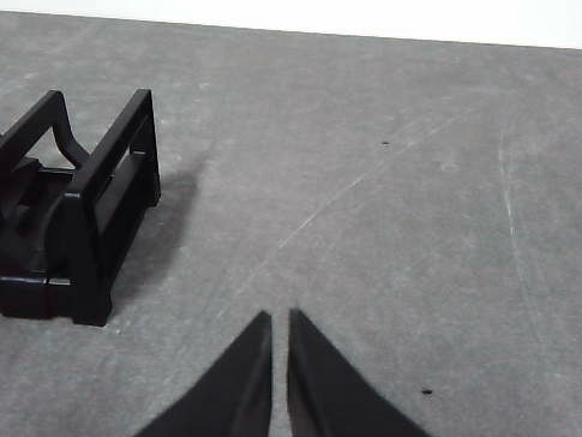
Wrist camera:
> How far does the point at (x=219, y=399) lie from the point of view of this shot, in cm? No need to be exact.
About 8 cm
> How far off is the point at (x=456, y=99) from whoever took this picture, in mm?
About 539 mm
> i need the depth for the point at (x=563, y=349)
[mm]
About 281 mm
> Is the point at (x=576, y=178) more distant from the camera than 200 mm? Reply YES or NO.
YES
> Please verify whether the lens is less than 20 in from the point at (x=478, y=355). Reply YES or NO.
YES
